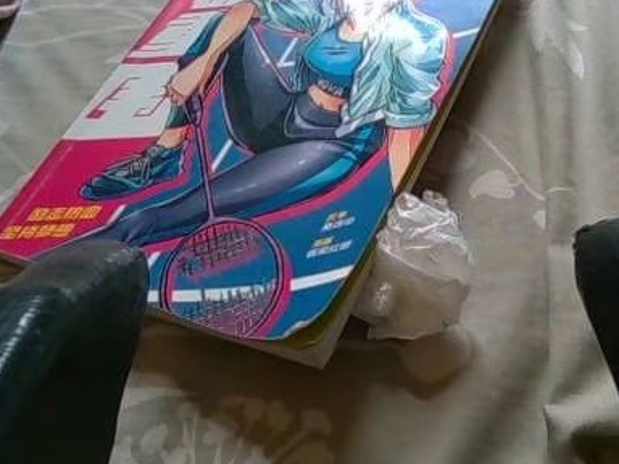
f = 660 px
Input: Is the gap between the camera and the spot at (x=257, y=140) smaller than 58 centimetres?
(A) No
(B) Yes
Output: B
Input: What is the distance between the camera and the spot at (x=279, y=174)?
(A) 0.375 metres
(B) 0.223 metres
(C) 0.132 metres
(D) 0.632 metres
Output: B
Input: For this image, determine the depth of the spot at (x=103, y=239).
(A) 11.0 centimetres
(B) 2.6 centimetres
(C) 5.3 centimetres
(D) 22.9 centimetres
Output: D
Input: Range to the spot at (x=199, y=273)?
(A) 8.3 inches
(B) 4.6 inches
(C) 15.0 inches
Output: A
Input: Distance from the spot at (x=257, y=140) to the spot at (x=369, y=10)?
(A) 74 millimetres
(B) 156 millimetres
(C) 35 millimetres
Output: A
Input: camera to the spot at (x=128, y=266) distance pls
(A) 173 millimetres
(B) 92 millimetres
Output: B
